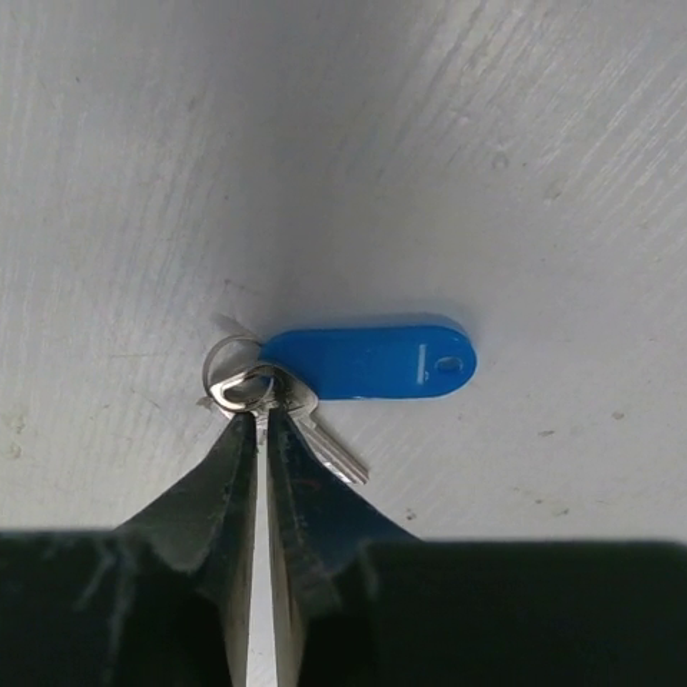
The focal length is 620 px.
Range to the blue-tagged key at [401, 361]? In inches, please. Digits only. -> 5.4
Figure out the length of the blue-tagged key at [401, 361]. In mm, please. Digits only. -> 42
